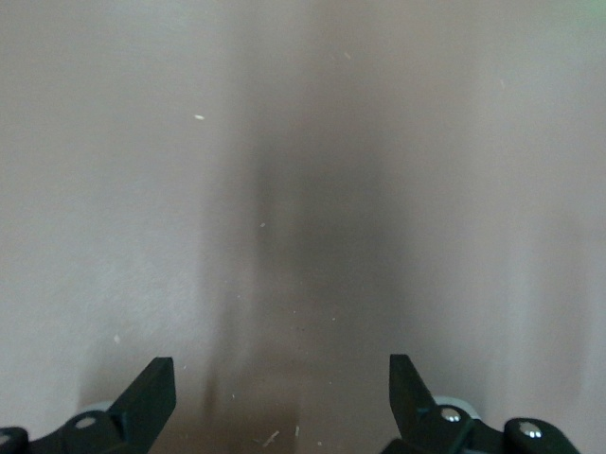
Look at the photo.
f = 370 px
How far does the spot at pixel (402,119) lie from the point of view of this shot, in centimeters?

35.2

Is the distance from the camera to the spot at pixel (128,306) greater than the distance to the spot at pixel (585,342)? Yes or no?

No.

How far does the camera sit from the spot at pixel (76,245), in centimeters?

28.1

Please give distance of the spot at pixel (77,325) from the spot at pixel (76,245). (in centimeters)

6.2

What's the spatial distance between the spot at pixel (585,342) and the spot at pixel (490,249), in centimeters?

15.3

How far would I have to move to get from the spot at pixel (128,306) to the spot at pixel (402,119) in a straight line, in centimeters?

29.4

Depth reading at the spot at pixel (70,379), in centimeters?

27.6

